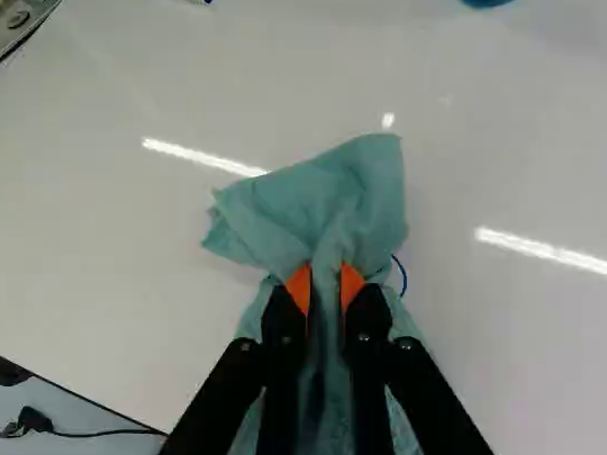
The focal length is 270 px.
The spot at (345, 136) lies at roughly 10.2 inches from the camera.
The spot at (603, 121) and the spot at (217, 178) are 14.6 inches apart.
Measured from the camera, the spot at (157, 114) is 11.7 inches away.
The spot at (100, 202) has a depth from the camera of 10.5 inches.
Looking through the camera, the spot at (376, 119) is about 10.3 inches away.
